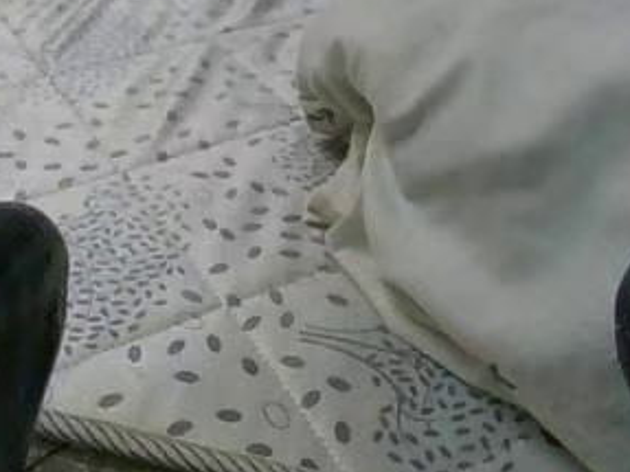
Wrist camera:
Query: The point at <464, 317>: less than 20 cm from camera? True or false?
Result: False.
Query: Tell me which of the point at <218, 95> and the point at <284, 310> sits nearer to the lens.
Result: point at <284, 310>
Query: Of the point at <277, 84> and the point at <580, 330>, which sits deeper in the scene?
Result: point at <277, 84>
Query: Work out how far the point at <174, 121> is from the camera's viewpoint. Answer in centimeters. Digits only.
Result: 43.8
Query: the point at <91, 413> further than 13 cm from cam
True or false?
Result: True.
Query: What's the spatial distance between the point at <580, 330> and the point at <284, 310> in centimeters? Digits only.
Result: 11.8
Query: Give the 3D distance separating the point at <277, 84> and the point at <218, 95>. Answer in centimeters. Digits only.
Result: 3.3
